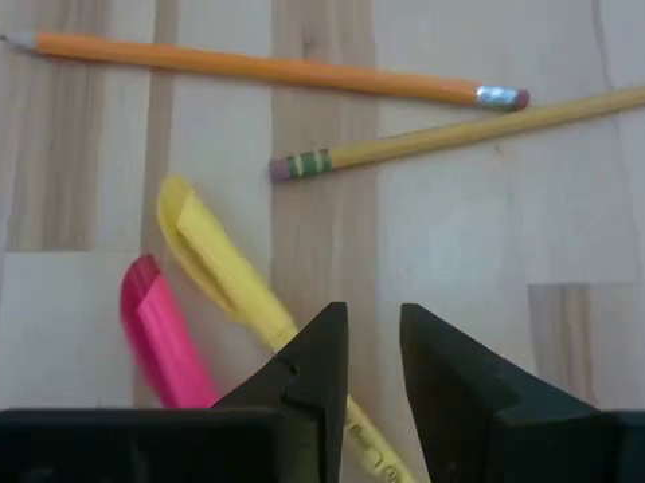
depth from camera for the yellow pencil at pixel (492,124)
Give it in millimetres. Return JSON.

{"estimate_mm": 158}

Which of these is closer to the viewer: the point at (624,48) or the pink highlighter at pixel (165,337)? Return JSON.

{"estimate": "pink highlighter at pixel (165,337)"}

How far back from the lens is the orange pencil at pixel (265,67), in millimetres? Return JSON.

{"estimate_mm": 158}

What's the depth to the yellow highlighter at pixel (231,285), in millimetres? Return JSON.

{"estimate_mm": 139}

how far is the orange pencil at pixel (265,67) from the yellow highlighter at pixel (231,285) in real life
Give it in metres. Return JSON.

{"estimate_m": 0.08}

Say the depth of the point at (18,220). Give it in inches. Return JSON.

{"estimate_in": 6}

